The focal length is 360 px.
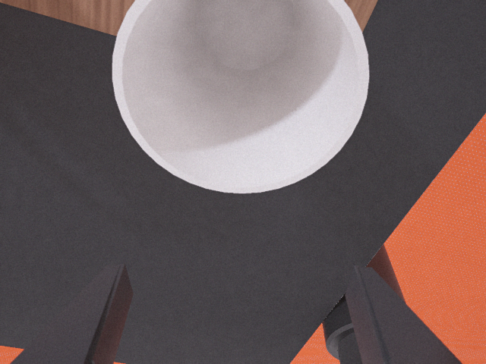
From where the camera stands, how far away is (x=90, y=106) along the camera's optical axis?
0.224 metres

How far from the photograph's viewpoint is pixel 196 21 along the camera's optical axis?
18.7cm

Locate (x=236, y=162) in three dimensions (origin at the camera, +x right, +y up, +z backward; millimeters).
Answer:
(-3, 8, -150)

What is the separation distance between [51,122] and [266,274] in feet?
0.691

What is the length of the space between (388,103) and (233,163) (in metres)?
0.121

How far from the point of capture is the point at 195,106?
164 millimetres

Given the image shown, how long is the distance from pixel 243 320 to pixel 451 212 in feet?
4.014

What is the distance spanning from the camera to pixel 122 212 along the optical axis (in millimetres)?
280

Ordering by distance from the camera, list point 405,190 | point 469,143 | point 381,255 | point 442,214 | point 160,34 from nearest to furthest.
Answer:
point 160,34
point 405,190
point 381,255
point 469,143
point 442,214

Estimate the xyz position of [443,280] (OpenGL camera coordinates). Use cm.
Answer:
(88.2, -43.5, -158.2)

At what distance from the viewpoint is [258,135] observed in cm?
16.1

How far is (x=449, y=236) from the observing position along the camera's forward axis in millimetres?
1406

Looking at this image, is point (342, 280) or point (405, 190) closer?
point (405, 190)

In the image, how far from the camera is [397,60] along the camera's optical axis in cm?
20.2

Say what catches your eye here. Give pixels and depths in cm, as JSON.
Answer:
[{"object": "cup", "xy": [241, 87], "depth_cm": 19.0}]

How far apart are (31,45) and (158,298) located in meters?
0.245

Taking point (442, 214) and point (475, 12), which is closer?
point (475, 12)

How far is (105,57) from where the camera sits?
204mm
